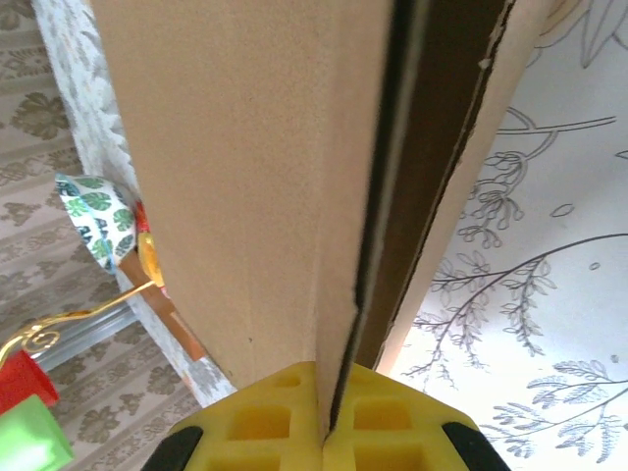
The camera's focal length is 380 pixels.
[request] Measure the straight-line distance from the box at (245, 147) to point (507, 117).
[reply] 8.1 cm
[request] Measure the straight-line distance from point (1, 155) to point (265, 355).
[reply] 50.8 cm
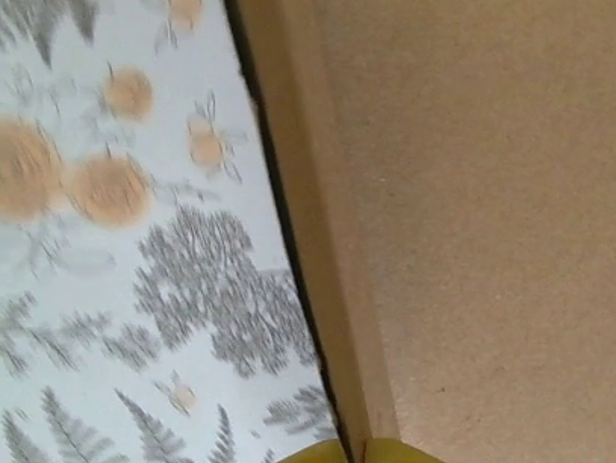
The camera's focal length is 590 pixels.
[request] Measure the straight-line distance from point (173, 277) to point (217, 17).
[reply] 10.7 cm
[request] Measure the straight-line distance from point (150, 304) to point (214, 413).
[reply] 5.3 cm
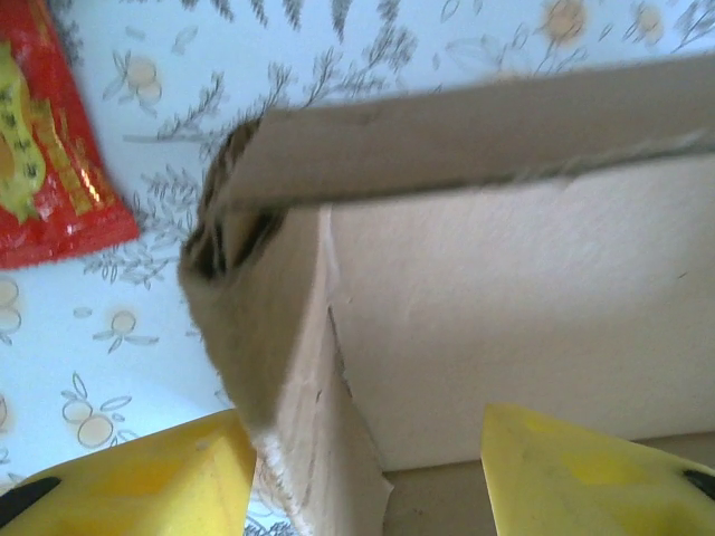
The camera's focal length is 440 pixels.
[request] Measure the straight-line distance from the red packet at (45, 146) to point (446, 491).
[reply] 19.8 cm
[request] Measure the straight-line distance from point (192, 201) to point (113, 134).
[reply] 3.7 cm
